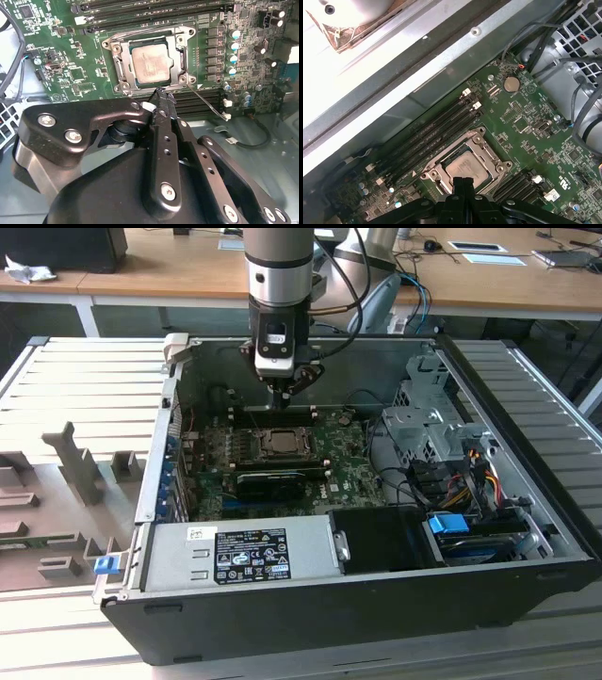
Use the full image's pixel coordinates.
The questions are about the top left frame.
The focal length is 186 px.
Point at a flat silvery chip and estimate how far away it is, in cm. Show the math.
Location: (149, 66)
Opposite edges: (149, 44), (156, 82)
Size in pixels = √((156 - 149)² + (82 - 44)²) = 39 px
True size ≈ 4.3 cm
Depth = focal length · true size / size in pixels = 186 · 4.3 / 39 = 20.5 cm
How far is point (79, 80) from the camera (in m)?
0.233
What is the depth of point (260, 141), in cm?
21.3
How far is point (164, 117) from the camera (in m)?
0.116
